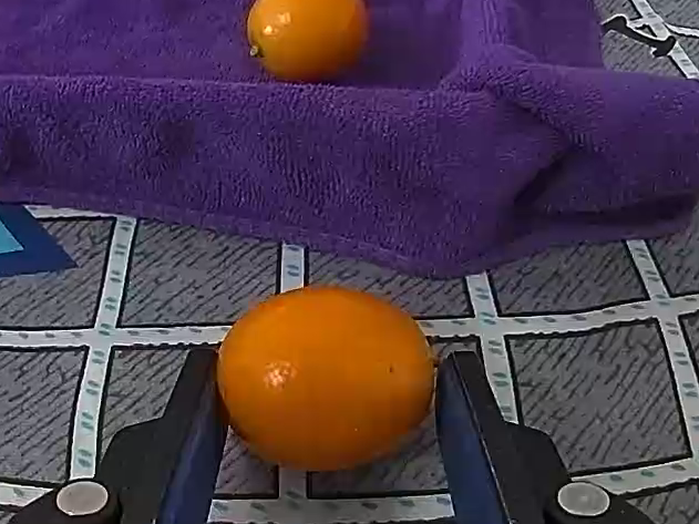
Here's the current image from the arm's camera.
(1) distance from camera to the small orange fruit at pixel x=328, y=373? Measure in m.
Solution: 0.100 metres
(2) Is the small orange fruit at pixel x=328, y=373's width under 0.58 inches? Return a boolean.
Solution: false
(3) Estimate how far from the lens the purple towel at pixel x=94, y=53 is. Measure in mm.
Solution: 214 millimetres
